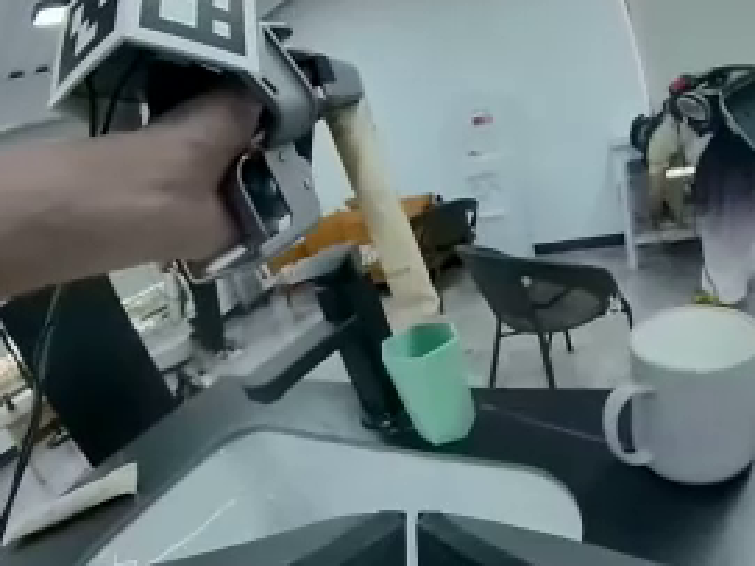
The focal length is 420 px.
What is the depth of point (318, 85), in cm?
23.1
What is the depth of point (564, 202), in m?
2.887
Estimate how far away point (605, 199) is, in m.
2.744
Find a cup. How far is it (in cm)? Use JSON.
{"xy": [430, 383], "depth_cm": 33.2}
